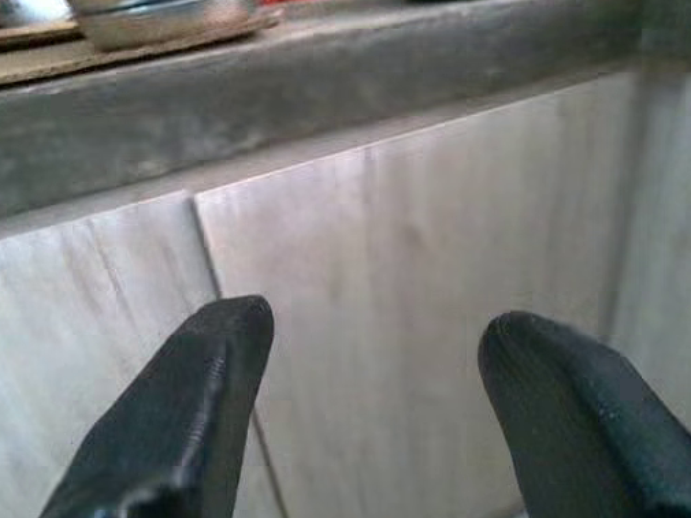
**Question:** What's the distance to the surface at (116, 164) from the camera position? Measure in centimetres. Leave out the unit.
**Answer:** 40.1

**Question:** How far does the camera sit from the surface at (593, 216)? Measure in centimetres. Leave out the unit.
**Answer:** 65.1

**Question:** In the actual world, the surface at (608, 243) is how far from the surface at (15, 439)? Measure in centimetres. Leave out the unit.
**Answer:** 66.8

**Question:** Estimate the camera's range to the surface at (15, 439). Measure in centimetres. Leave out the unit.
**Answer:** 46.8

**Question:** What's the camera depth reading for the surface at (608, 243)? Measure in centimetres. Leave out the unit.
**Answer:** 68.6

**Question:** Let me know the depth of the surface at (151, 152). Measure in centimetres. Leave out the unit.
**Answer:** 40.7

**Question:** How far does the surface at (424, 4) lie from the point of view of this shot? Measure in centimetres. Leave out the unit.
**Answer:** 52.4

**Question:** Along the viewing direction, how far away is the surface at (308, 407)? Measure in centimetres. Leave out the unit.
**Answer:** 58.2

